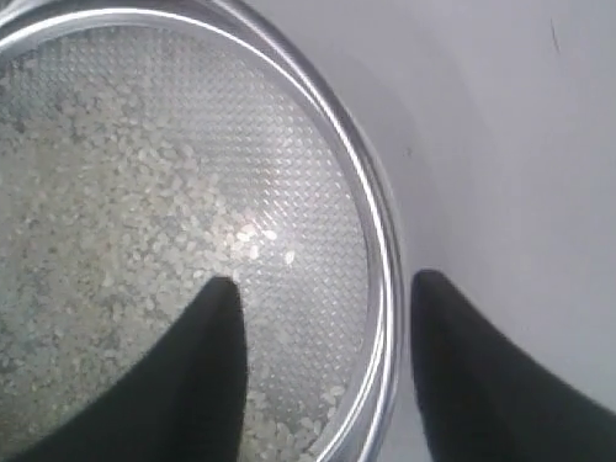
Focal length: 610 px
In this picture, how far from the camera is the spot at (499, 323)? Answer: Looks like 19.9 centimeters.
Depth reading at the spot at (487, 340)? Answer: 10.4 centimeters, roughly.
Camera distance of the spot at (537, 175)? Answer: About 19.5 centimeters.
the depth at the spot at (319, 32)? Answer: That's 20.7 centimeters.
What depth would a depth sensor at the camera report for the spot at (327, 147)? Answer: Roughly 20.8 centimeters from the viewpoint.
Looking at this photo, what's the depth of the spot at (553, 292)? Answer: Roughly 19.5 centimeters.
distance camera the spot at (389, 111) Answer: Estimated at 20.3 centimeters.
